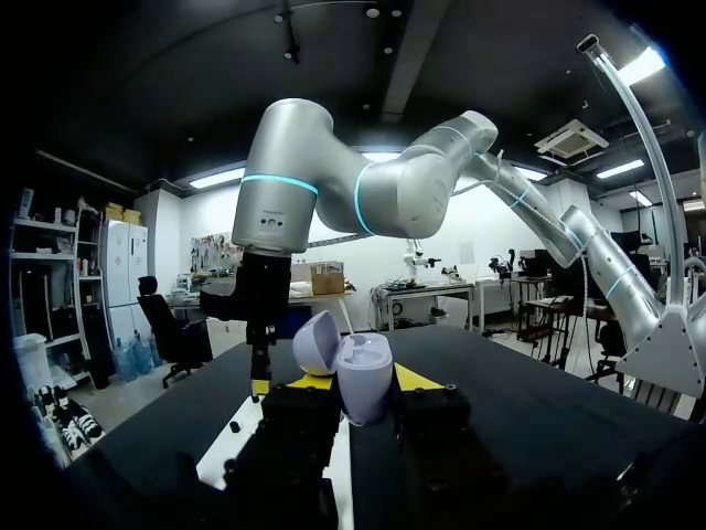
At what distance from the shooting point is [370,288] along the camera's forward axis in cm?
310.9

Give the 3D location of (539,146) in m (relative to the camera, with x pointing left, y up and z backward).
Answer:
(-2.427, 1.876, -2.242)

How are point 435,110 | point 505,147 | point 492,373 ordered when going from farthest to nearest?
1. point 505,147
2. point 435,110
3. point 492,373

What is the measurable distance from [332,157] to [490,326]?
354.1cm

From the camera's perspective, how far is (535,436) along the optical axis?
158mm

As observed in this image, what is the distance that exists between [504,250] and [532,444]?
3.746 meters

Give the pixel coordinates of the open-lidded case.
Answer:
(365, 369)

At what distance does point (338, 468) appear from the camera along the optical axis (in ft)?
0.533

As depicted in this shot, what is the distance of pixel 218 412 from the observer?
0.816 feet

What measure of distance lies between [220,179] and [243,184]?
133.79 inches

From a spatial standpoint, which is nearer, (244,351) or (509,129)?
(244,351)

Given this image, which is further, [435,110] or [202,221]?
[202,221]

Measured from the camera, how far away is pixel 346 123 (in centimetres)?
265.3

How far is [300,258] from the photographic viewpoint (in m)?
3.067

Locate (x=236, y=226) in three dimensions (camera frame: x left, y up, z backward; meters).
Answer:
(0.148, 0.057, -0.225)

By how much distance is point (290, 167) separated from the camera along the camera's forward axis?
0.702 ft

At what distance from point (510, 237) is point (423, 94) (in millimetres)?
2567

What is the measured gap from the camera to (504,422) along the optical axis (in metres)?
0.202
